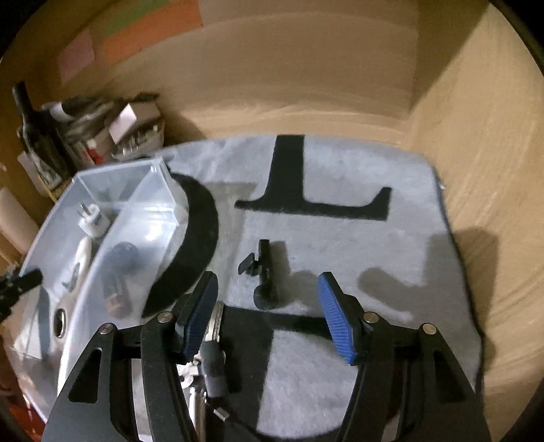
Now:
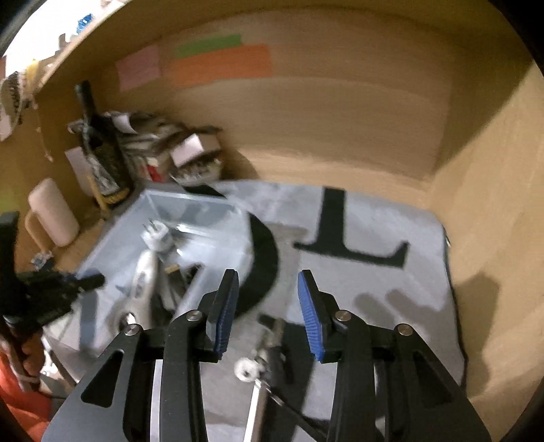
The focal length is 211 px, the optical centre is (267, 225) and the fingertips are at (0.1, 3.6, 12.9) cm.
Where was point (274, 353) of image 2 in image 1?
[212, 351]
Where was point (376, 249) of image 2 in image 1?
[348, 200]
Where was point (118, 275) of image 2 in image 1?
[64, 270]
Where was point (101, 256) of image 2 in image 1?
[39, 252]
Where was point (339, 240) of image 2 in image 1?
[297, 193]
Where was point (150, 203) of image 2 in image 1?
[83, 187]
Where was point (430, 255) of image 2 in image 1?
[421, 202]
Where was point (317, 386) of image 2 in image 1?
[274, 394]
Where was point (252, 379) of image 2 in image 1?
[187, 386]
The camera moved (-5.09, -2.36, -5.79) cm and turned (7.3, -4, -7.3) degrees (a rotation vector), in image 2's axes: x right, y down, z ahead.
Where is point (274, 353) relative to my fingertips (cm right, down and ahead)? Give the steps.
Same point in image 1: (212, 351)
Lens distortion: too large to triangulate
Estimated depth ≈ 18.2 cm
Right of the camera ≈ 0.6 cm
Down from the camera ≈ 12.7 cm
From the fingertips = (right, down, depth) − fingertips = (0.6, 12.7, 18.2) − (0.1, 3.6, 12.9) = (0.5, 9.1, 5.3) cm
Is that point where the fingertips would close? no
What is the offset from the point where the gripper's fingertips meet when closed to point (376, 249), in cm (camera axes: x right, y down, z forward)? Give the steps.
Same point in image 1: (348, 200)
Lens distortion: too large to triangulate
Estimated depth ≈ 26.9 cm
Right of the camera ≈ 15.5 cm
Down from the camera ≈ 3.4 cm
From the fingertips = (right, down, depth) − fingertips = (15.5, 3.4, 26.9) − (0.1, 3.6, 12.9) = (15.4, -0.2, 14.0) cm
Is that point where the fingertips would close? no
